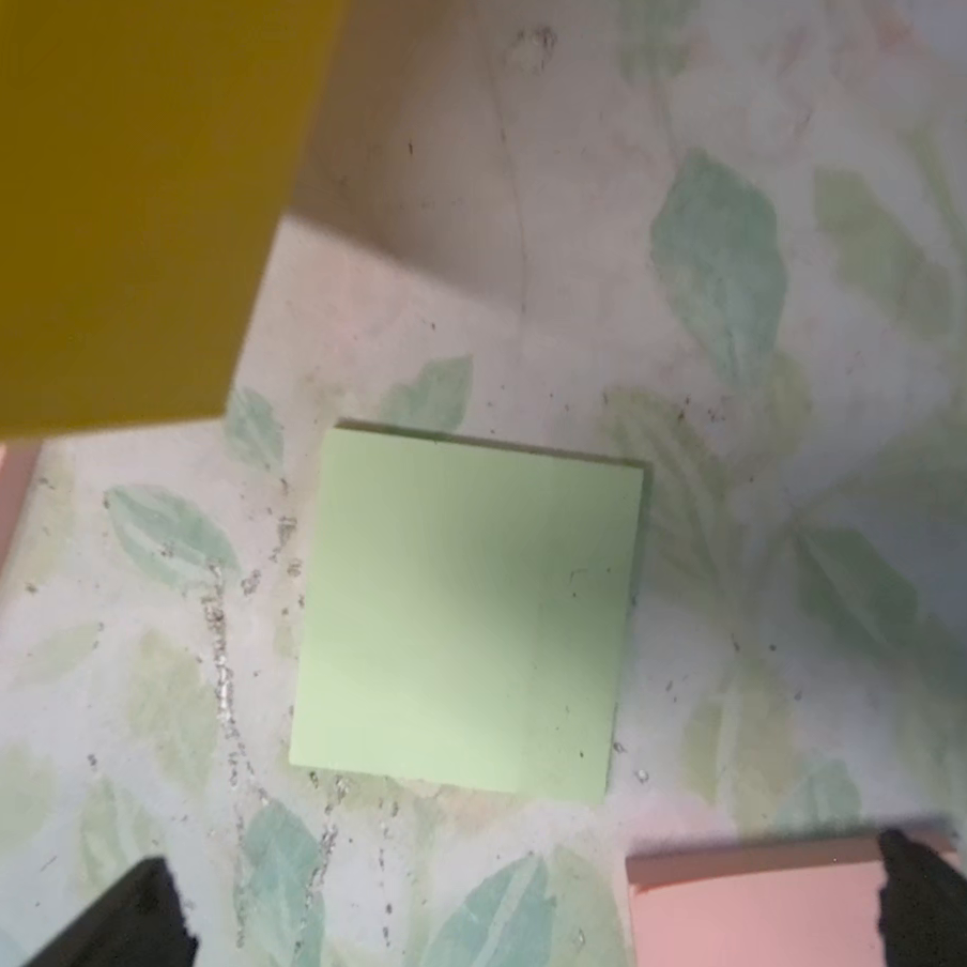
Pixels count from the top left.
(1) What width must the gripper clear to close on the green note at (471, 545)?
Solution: 0.079 metres
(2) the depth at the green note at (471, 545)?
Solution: 0.177 metres
